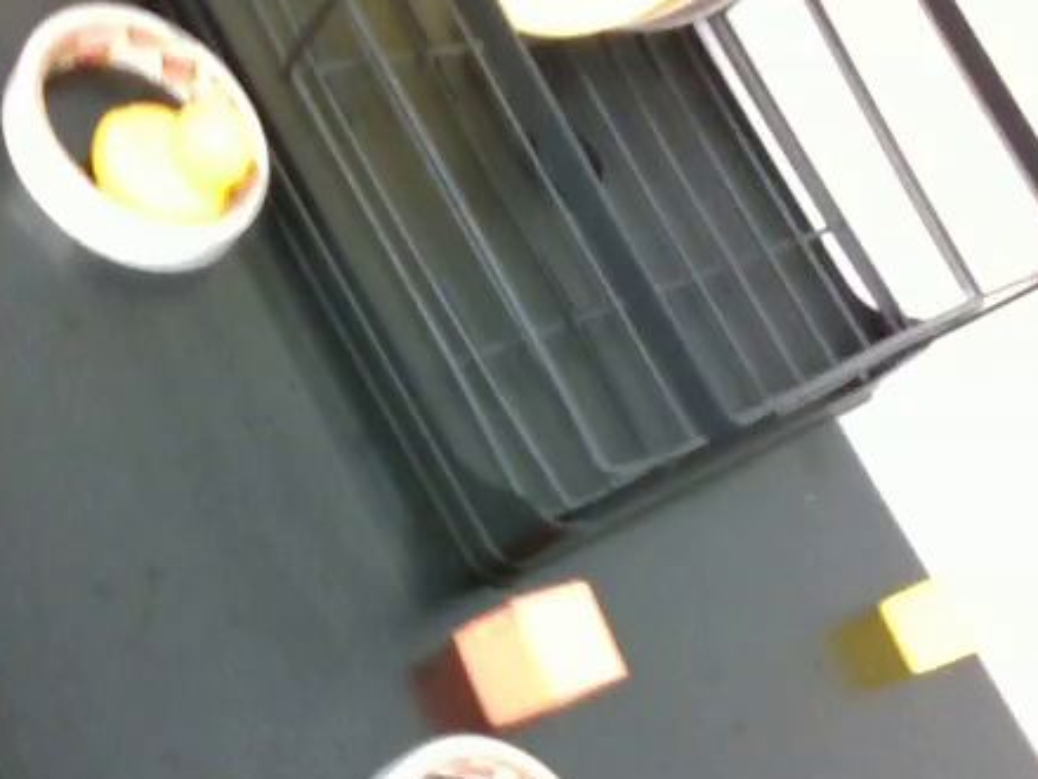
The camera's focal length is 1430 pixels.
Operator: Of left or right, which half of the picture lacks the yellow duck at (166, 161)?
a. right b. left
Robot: a.
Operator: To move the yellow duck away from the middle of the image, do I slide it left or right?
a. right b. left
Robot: b.
